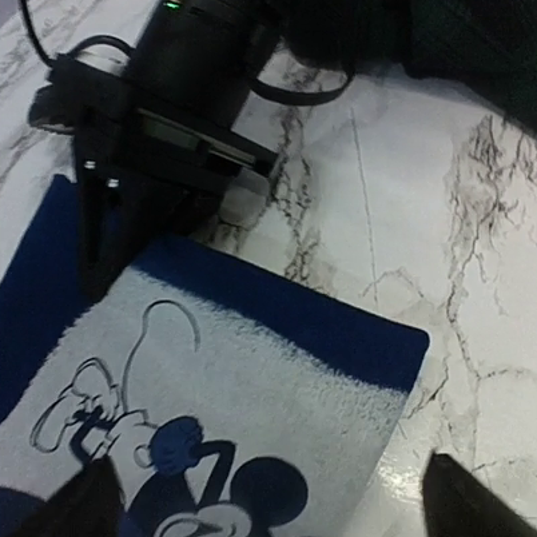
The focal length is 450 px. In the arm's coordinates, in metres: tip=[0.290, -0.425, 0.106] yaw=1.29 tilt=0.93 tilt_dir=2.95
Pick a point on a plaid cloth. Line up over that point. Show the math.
Plaid cloth: at (534, 14)
Where the gripper would land: (295, 480)
Gap right in the picture ≈ 0.154 m
Gap up in the picture ≈ 0.220 m
Picture right, in the arm's axes = (cos(yaw), sin(yaw)) = (cos(1.29), sin(1.29)) = (0.277, 0.961)
Picture up, in the arm's axes = (-sin(yaw), cos(yaw)) = (-0.961, 0.277)
Move = gap right × picture right + gap up × picture up = 0.154 × (0.277, 0.961) + 0.220 × (-0.961, 0.277) = (-0.169, 0.209) m
Goal = tip + move = (0.290, -0.425) + (-0.169, 0.209) = (0.121, -0.216) m
Length of the move = √((-0.169)² + 0.209²) = 0.269 m
Lined up before moving (within 0.02 m)? 0.269 ≥ 0.02, so no
